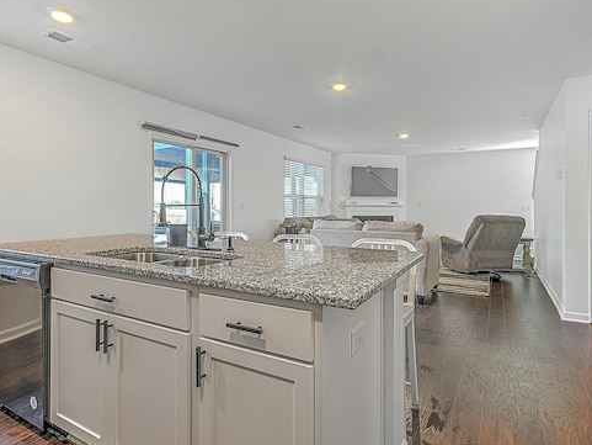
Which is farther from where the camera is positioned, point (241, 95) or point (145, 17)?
point (241, 95)

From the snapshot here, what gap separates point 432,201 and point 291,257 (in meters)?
8.37

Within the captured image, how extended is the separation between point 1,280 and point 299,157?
594 cm

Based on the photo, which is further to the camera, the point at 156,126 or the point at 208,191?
the point at 208,191

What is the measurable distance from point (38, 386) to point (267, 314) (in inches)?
55.2

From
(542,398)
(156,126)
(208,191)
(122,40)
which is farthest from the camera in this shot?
(208,191)

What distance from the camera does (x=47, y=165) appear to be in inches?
128

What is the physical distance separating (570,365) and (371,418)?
2.12 metres

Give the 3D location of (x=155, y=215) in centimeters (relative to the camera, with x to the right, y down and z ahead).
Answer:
(-164, -9, 442)

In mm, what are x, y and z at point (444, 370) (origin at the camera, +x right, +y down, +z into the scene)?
(988, 985, 2667)

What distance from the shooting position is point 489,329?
3594mm

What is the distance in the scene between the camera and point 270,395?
1.16m

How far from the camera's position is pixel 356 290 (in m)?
1.10

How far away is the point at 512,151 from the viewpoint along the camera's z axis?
8568 mm

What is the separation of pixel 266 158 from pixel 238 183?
2.95 ft

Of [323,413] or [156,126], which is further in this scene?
[156,126]

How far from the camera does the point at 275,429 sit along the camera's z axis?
116 centimetres

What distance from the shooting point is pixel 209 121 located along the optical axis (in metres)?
5.18

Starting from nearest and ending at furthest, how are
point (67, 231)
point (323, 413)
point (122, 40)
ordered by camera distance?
point (323, 413) → point (122, 40) → point (67, 231)

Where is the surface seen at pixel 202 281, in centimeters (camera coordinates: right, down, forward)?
(-31, 19, 126)

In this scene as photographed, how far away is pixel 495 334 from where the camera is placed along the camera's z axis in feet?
11.4

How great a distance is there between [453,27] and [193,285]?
2535mm

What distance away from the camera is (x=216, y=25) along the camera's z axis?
2.63 metres
